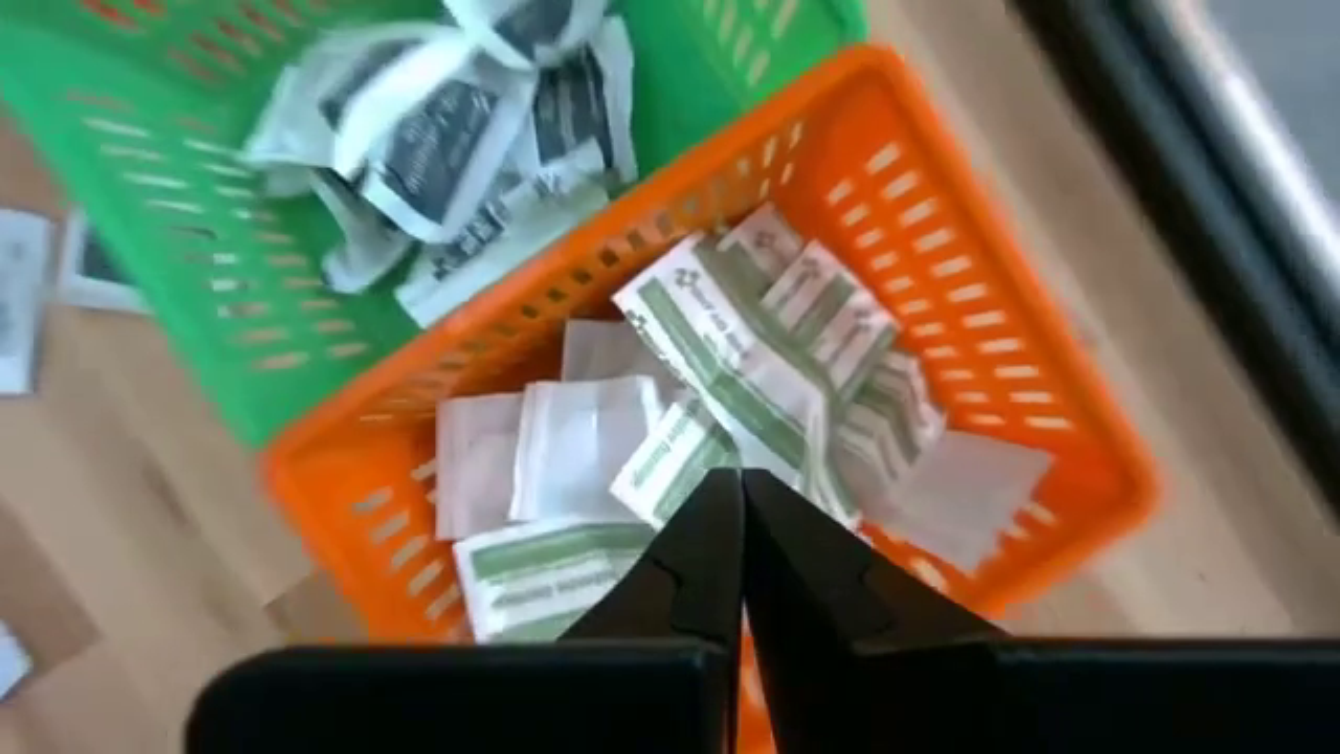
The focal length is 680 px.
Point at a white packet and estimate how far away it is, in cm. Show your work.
Position in the image: (476, 419)
Opposite edges: (476, 533), (479, 397)
Size in the image = √((479 − 476)² + (533 − 397)²) = 136 px
True size ≈ 3.4 cm
Depth = focal length × true size / size in the image = 680 × 3.4 / 136 = 17.0 cm
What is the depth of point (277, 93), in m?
0.18
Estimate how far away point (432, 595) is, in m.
0.16
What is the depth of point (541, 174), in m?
0.18
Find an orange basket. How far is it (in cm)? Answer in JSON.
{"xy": [844, 153], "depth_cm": 15.6}
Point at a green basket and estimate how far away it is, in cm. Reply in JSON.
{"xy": [137, 76], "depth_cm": 16.2}
